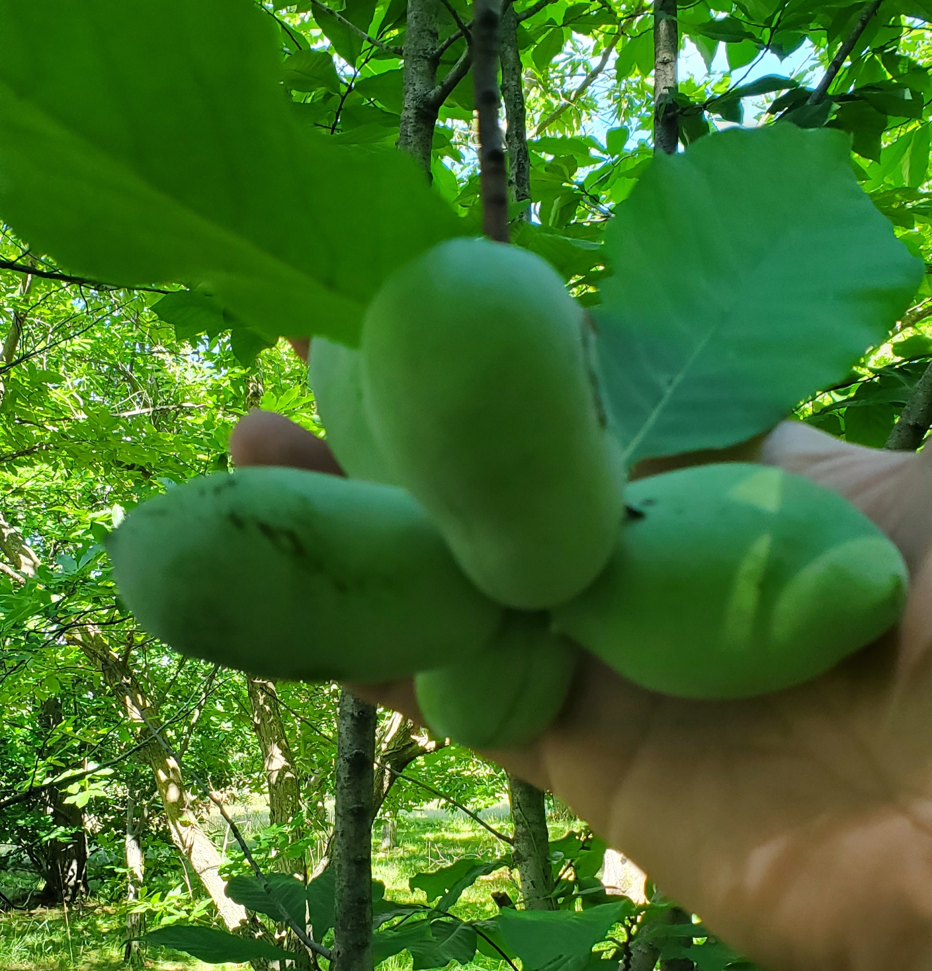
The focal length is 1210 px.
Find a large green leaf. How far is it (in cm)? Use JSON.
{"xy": [742, 287], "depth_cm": 33.4}
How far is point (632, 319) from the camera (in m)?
0.327
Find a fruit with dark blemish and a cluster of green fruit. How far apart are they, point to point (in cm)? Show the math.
Fruit with dark blemish: pixel (297, 577), depth ≈ 26.4 cm
Cluster of green fruit: pixel (500, 530), depth ≈ 25.8 cm
Difference across the image ≈ 4.5 cm
Depth difference = 26.4 - 25.8 = 0.6 cm
Total distance = sqrt(difference across the image^2 + depth difference^2) = sqrt(4.5^2 + 0.6^2) = 4.5 cm
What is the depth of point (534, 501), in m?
0.254
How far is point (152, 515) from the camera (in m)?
0.269
